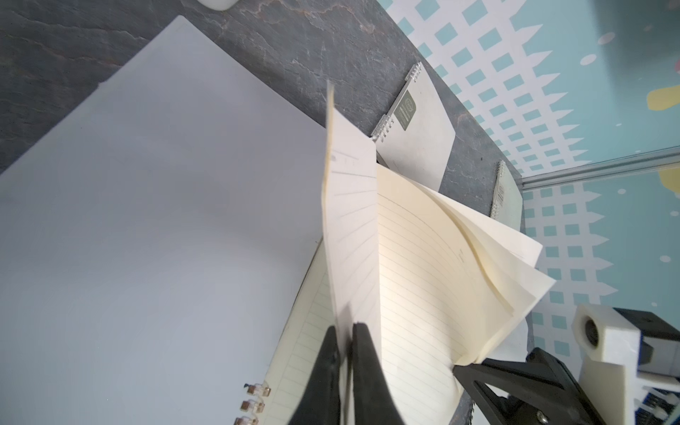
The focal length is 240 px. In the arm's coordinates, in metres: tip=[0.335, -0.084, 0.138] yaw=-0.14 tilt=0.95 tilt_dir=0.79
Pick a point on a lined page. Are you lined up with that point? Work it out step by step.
Lined page: pixel (310, 319)
Where the gripper would land if it went straight down: (244, 305)
Offset right in the picture ≈ 0.062 m
Offset up in the picture ≈ -0.017 m
Picture right, in the arm's axes = (cos(yaw), sin(yaw)) = (cos(-0.14), sin(-0.14)) = (0.990, -0.140)
Picture up, in the arm's axes = (-sin(yaw), cos(yaw)) = (0.140, 0.990)
Move = offset right × picture right + offset up × picture up = 0.062 × (0.990, -0.140) + (-0.017) × (0.140, 0.990) = (0.059, -0.026) m
Goal = tip + move = (0.335, -0.084) + (0.059, -0.026) = (0.394, -0.110) m
Distance to move = √(0.059² + (-0.026)²) = 0.064 m
Lined up (within 0.02 m)? 0.064 ≥ 0.02, so no
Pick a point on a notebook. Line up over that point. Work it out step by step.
Notebook: pixel (414, 133)
Where the gripper would land if it went straight down: (244, 305)
Offset right in the picture ≈ 0.225 m
Offset up in the picture ≈ 0.214 m
Picture right, in the arm's axes = (cos(yaw), sin(yaw)) = (cos(-0.14), sin(-0.14)) = (0.990, -0.140)
Picture up, in the arm's axes = (-sin(yaw), cos(yaw)) = (0.140, 0.990)
Move = offset right × picture right + offset up × picture up = 0.225 × (0.990, -0.140) + 0.214 × (0.140, 0.990) = (0.253, 0.180) m
Goal = tip + move = (0.335, -0.084) + (0.253, 0.180) = (0.588, 0.096) m
Distance to move = √(0.253² + 0.180²) = 0.310 m
Lined up already (within 0.02 m)? 0.310 ≥ 0.02, so no
